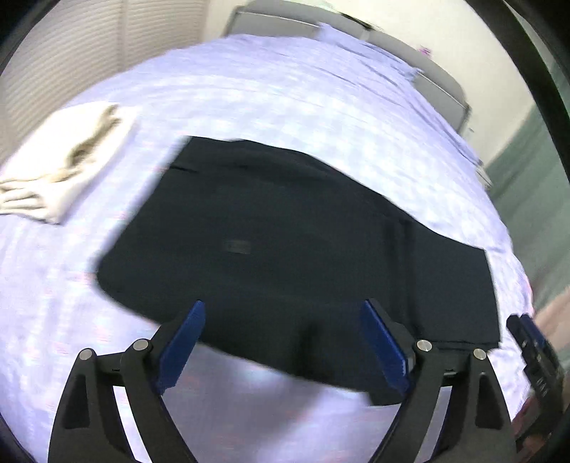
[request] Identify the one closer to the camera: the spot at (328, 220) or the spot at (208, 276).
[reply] The closer one is the spot at (208, 276).
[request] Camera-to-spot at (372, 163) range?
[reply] Looks like 15.0 inches.
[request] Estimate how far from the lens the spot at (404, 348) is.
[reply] 2.6 inches or so.
